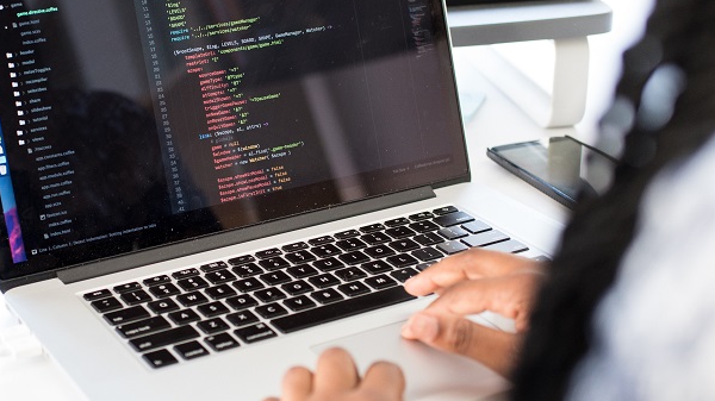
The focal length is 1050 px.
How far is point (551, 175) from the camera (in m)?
1.01
